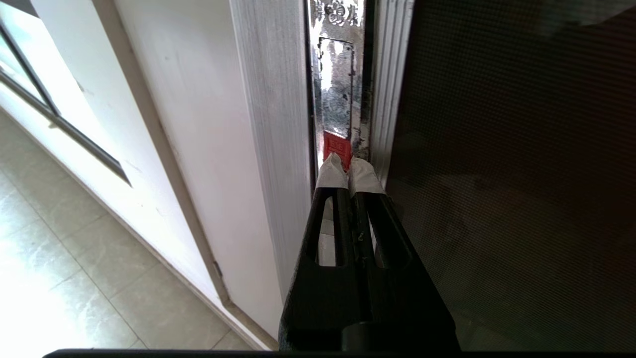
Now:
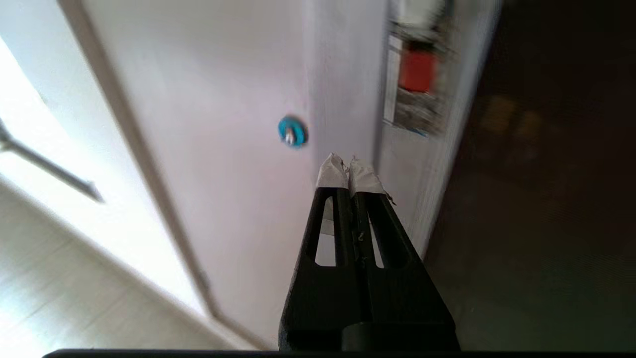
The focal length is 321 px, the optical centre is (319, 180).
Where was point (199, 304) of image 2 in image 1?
[214, 288]
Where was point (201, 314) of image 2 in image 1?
[216, 298]
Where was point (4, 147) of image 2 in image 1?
[52, 124]
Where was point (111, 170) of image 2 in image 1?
[137, 156]
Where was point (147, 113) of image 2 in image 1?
[169, 108]
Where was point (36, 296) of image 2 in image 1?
[71, 262]
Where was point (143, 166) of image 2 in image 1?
[165, 156]
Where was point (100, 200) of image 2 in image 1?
[129, 182]
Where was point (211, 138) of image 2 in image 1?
[225, 139]
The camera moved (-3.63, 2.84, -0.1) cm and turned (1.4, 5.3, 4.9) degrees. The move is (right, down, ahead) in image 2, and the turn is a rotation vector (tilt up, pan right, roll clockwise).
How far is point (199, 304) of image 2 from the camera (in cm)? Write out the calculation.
Same point in image 1: (214, 288)
Lens distortion: small
Without the rotation = (214, 288) rotated by (-1.4, -5.3, -4.9) degrees = (189, 311)
Shift in x = 189 − 199 = -10 px
Pixels from centre = 189 − 319 = -130 px
Depth = (focal length × move right − pixels from centre × move ahead) / shift = (321 × (-3.63) − (-130) × (-0.1)) / (-10) = (-1165.23 − 13) / (-10) = -1178.23 / (-10) = 117.8 cm
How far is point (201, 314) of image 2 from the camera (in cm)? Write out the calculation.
Same point in image 1: (216, 298)
Lens distortion: small
Without the rotation = (216, 298) rotated by (-1.4, -5.3, -4.9) degrees = (192, 321)
Shift in x = 192 − 201 = -9 px, too small to triangulate
Depth by eye ≈ 124.4 cm
